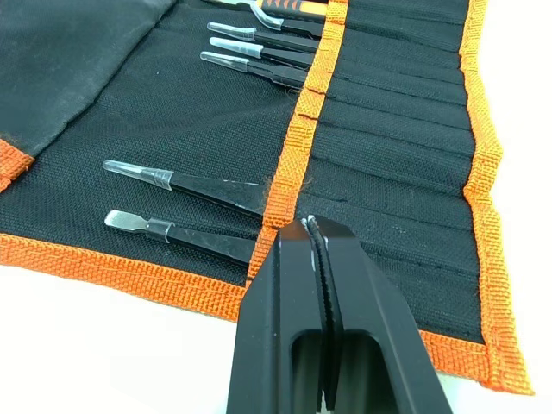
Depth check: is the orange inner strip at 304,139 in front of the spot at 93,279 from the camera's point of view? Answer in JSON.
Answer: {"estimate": false}
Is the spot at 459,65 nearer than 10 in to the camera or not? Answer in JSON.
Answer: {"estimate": true}
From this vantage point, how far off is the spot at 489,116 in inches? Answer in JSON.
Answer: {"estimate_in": 5.0}
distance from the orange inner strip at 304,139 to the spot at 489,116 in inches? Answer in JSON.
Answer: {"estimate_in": 2.8}
